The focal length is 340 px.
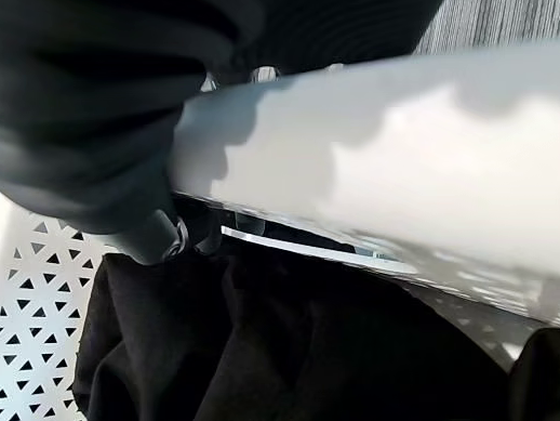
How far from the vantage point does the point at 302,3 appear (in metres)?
0.068

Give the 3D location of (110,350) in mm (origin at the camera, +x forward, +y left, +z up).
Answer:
(133, 69, -57)

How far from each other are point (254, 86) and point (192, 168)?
1.01 inches

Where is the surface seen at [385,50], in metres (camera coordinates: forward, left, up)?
(0.074, -0.021, 0.032)

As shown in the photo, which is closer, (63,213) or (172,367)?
(63,213)

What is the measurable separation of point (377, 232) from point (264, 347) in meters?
0.062

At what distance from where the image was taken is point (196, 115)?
0.275 ft

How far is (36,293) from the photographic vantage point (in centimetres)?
20.3

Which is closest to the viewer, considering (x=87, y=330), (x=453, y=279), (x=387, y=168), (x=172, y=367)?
(x=387, y=168)

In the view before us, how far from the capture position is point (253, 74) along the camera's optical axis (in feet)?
0.273

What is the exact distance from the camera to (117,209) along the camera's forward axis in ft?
0.269

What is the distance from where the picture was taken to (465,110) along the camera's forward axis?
0.163 feet

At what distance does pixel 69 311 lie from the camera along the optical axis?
0.705 ft

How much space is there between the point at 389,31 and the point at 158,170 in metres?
0.059

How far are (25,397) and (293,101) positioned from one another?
25.0cm

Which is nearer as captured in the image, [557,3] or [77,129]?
[77,129]

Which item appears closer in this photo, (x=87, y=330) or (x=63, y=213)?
(x=63, y=213)

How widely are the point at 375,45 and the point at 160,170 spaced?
0.056 metres

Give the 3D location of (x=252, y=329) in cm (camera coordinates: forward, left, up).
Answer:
(10.9, 0.9, -4.0)

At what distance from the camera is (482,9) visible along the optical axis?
0.625 metres

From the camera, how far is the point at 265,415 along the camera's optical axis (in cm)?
9.6

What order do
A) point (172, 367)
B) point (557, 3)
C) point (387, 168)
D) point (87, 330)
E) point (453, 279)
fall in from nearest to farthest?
1. point (387, 168)
2. point (453, 279)
3. point (172, 367)
4. point (87, 330)
5. point (557, 3)
